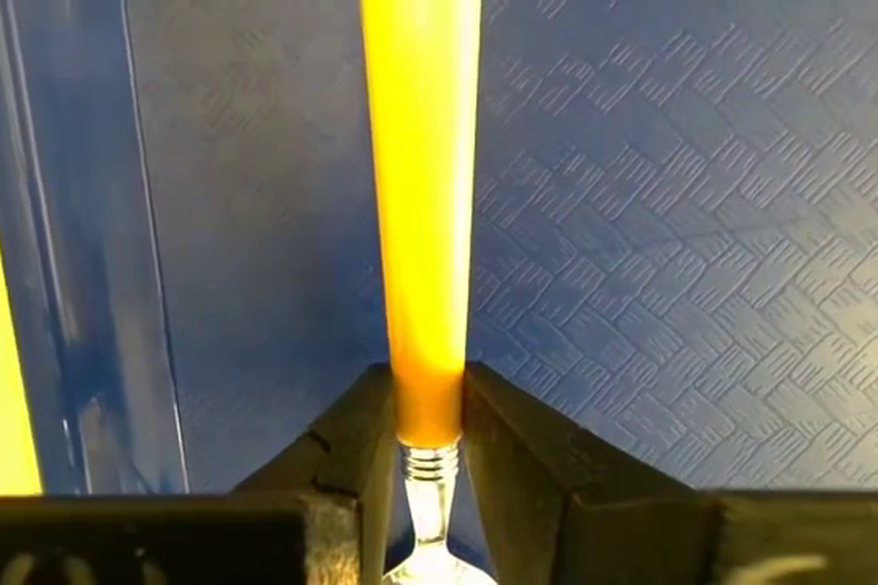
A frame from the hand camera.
> Relative to the gripper, where exactly is the spoon at (421,213): left/right, above/below, ahead/behind in cm? Reply in plain English.
Looks like 0.4 cm to the left, 3.8 cm up and 1.4 cm back.
